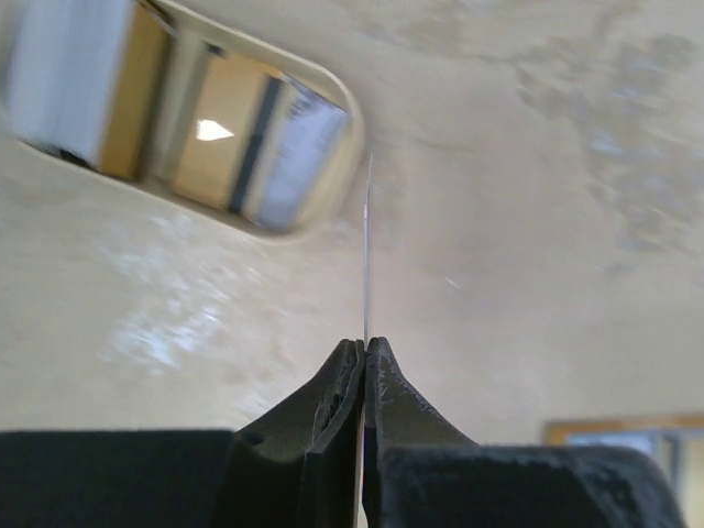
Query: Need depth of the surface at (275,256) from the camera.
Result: 31.3cm.
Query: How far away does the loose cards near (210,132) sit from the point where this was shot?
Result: 30.0cm.
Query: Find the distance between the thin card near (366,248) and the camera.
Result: 31.2cm.
